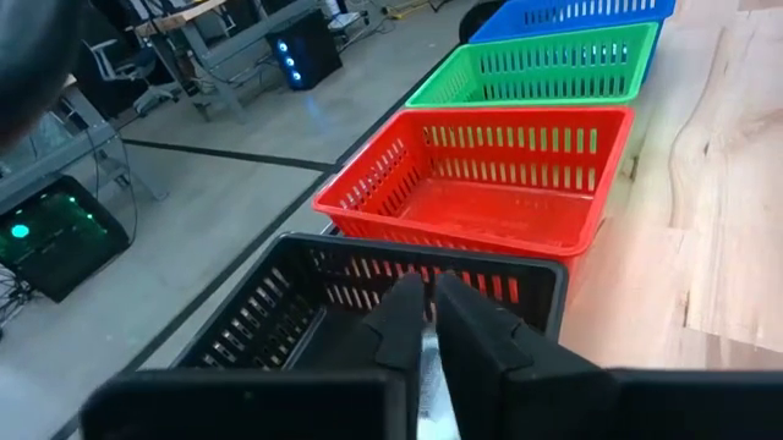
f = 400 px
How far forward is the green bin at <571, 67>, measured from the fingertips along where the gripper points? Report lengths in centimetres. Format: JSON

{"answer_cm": 24.4}

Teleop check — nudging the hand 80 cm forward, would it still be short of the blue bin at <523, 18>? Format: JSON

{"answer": false}

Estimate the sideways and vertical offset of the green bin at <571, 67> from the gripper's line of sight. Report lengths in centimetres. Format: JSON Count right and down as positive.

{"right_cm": 13.2, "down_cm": -6.5}

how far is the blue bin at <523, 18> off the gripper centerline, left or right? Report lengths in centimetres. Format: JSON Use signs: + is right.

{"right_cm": 12.4}

